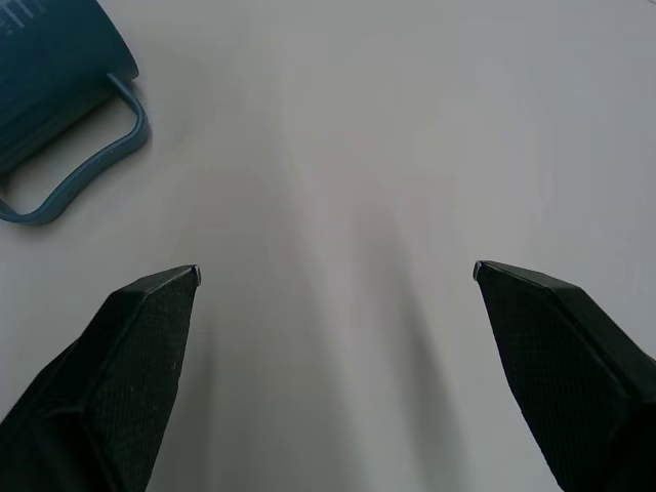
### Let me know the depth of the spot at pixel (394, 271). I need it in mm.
About 156 mm.

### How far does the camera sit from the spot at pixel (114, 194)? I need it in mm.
About 174 mm.

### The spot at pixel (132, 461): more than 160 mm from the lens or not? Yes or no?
No.

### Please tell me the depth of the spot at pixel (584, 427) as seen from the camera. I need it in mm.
About 63 mm.

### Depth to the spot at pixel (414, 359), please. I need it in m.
About 0.143 m.

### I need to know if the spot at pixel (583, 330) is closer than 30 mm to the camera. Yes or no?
No.

